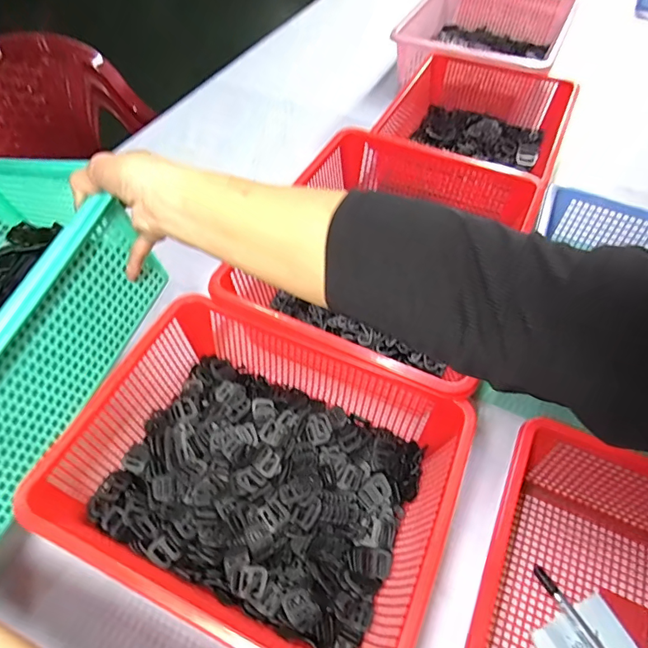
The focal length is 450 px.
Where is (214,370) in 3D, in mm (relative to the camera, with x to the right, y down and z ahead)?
(-137, 58, 551)

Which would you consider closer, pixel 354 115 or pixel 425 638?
pixel 425 638

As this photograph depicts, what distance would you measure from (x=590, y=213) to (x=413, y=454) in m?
0.366

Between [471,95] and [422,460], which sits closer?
[422,460]

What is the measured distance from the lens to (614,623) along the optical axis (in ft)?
1.366

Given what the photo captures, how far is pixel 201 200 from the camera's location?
1.008 feet

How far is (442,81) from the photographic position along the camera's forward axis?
97.9 centimetres

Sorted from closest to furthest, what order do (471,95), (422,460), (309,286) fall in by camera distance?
1. (309,286)
2. (422,460)
3. (471,95)

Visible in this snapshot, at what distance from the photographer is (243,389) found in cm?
53.8

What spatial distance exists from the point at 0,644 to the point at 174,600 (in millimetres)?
146

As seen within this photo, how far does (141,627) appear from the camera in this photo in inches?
16.32

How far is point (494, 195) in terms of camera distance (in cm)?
72.3

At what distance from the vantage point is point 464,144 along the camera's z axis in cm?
86.6

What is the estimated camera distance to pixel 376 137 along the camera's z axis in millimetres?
718

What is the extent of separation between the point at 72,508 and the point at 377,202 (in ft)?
1.345

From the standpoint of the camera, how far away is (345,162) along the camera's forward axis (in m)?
0.757

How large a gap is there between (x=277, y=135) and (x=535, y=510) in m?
0.923

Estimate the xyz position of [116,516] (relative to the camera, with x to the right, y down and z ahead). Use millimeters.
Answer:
(-211, 196, 441)

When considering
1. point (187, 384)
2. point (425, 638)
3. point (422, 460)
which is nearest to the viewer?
point (425, 638)

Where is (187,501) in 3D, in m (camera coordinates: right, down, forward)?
(-0.143, 0.185, 0.456)

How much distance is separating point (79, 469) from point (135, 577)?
0.213 meters

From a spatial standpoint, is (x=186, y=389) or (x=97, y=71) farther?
(x=97, y=71)

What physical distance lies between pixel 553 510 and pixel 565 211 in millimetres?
357
